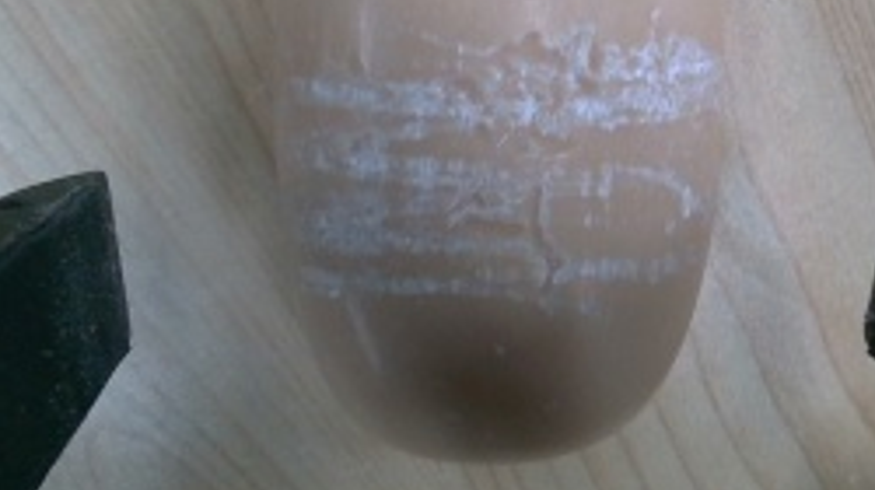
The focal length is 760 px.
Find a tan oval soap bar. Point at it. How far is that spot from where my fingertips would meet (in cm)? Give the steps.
Where the fingertips would meet: pixel (514, 219), depth ≈ 11.2 cm
Tan oval soap bar: pixel (498, 96), depth ≈ 7.3 cm
Forward = object depth − fingertip depth = 7.3 − 11.2 = -3.9 cm
Right of the fingertips ≈ -0.4 cm
Down from the fingertips ≈ -1.4 cm
Straight-line distance = √(forward² + right² + down²) = √((-3.9)² + (-0.4)² + (-1.4)²) = 4.2 cm
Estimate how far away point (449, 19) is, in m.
0.072
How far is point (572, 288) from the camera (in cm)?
7.8
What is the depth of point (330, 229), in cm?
7.8
